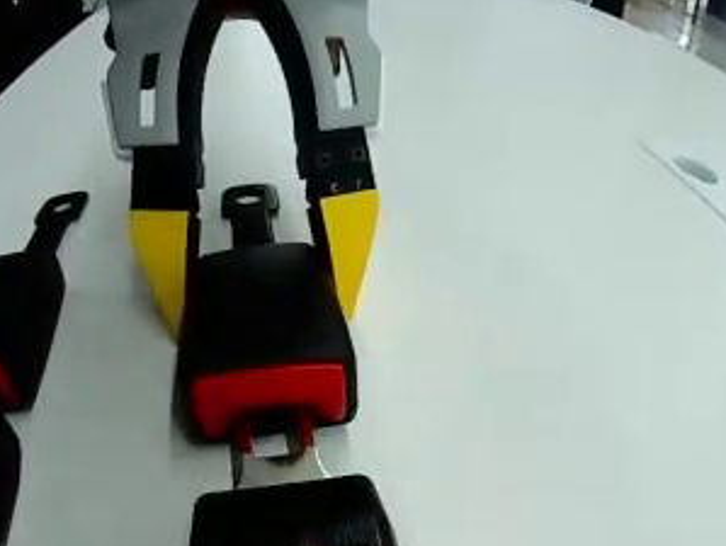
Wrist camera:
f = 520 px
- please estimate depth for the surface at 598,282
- Approx. 22.5 centimetres.
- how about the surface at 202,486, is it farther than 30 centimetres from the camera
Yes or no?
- No.
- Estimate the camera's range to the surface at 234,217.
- Approx. 22.6 centimetres.
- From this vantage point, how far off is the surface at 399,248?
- Approx. 23.2 centimetres.
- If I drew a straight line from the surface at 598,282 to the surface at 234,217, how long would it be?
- Approx. 17.1 centimetres.
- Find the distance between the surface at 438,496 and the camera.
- Approx. 13.8 centimetres.
